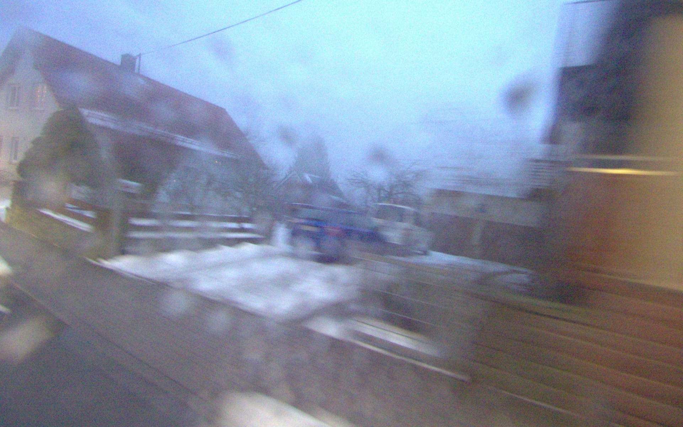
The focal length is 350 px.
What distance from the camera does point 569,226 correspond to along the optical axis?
12.6 feet

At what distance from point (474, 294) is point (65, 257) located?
7.31 m

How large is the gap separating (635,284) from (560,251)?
885mm

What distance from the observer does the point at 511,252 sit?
380 centimetres

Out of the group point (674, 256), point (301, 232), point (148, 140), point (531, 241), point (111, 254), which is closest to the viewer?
point (674, 256)

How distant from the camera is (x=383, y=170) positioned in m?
32.3

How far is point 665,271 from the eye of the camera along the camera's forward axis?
276 cm

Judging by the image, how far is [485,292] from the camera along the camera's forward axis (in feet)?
11.5

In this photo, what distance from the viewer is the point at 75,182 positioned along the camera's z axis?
9.21 m

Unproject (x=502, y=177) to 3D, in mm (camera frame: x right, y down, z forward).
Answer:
(1683, -366, 3677)

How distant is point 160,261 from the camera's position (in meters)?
7.01

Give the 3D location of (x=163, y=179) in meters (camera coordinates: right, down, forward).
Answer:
(-6.52, -1.20, 12.97)

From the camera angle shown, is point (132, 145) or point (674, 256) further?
point (132, 145)

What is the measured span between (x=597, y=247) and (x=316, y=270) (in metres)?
5.84

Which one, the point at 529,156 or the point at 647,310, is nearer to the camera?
the point at 647,310

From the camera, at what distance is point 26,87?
18990 mm

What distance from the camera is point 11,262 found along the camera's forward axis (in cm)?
589

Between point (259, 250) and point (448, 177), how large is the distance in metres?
6.51

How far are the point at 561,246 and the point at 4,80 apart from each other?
2867 centimetres

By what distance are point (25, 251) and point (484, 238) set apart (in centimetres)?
823

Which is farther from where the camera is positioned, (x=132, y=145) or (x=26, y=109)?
(x=26, y=109)

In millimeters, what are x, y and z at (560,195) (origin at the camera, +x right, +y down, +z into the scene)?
(2203, -168, 3522)

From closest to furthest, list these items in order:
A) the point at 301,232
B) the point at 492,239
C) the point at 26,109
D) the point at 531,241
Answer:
the point at 531,241 < the point at 492,239 < the point at 301,232 < the point at 26,109
